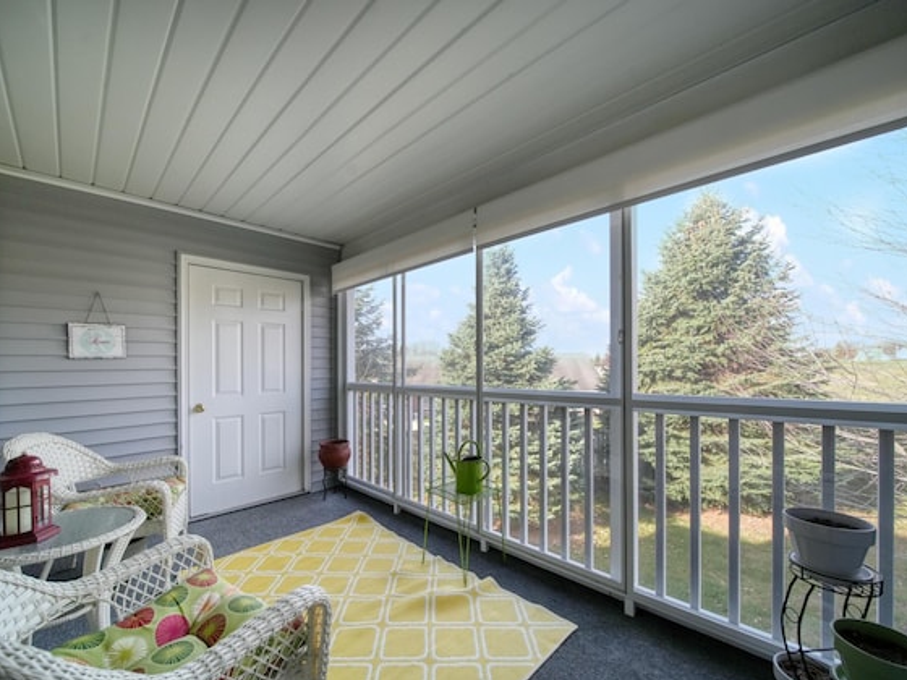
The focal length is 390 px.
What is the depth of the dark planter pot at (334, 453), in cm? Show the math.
Edge pixels: (317, 454), (350, 454)
Actual size ≈ 28.6 cm
Size in the image = 350 - 317 = 33 px
Distance = focal length * actual size / size in the image = 390 * 28.6 / 33 = 338.0 cm
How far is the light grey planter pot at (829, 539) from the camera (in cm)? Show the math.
Edge pixels: (784, 521), (875, 542)
Actual size ≈ 27.6 cm
Size in the image = sqrt((875 - 784)^2 + (542 - 521)^2) = 93 px
Distance = focal length * actual size / size in the image = 390 * 27.6 / 93 = 115.7 cm
